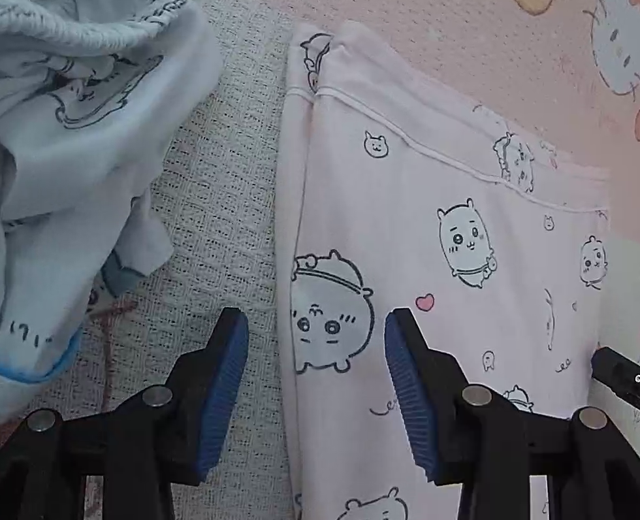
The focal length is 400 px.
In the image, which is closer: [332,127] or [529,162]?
[332,127]

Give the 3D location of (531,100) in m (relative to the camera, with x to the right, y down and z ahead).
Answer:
(0.156, -0.113, 0.250)

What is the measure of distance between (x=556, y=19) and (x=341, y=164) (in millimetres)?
274

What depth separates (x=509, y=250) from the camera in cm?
19.9

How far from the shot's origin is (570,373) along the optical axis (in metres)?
0.230

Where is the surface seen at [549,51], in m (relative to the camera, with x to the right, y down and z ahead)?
(0.192, -0.165, 0.262)

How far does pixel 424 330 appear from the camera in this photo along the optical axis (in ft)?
0.520

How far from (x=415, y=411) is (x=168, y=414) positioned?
58mm

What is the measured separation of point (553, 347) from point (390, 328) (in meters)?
0.158

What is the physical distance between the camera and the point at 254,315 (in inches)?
5.00

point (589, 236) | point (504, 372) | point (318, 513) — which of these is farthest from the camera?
point (589, 236)

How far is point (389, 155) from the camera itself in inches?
6.30

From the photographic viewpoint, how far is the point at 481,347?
178mm

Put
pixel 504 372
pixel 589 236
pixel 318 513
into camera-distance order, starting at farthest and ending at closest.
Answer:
pixel 589 236, pixel 504 372, pixel 318 513

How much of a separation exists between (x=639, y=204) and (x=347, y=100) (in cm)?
48.3

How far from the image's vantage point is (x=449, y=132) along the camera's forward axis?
18.2 centimetres

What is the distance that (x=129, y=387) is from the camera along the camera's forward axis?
103 mm

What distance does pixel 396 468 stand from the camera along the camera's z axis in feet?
0.468

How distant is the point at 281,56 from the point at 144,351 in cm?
11.8

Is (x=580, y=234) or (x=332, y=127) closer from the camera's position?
(x=332, y=127)

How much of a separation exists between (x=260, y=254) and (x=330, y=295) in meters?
0.028

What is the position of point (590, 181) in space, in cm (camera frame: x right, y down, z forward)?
(21.3, -5.5, 26.3)

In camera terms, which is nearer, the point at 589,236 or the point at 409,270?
the point at 409,270
